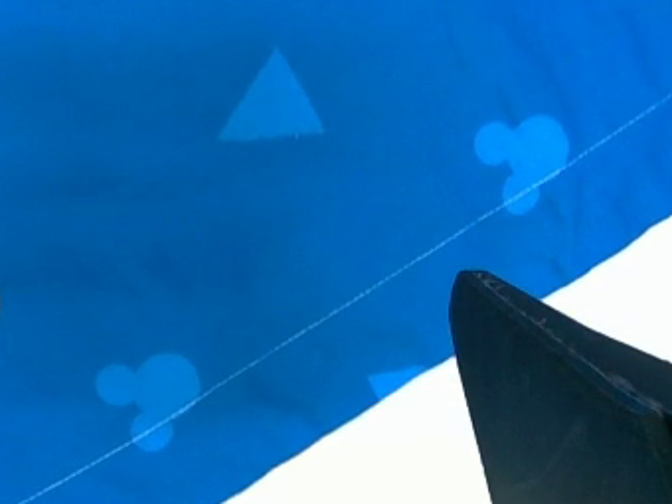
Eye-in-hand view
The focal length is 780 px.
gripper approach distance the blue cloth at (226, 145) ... 3.6 inches
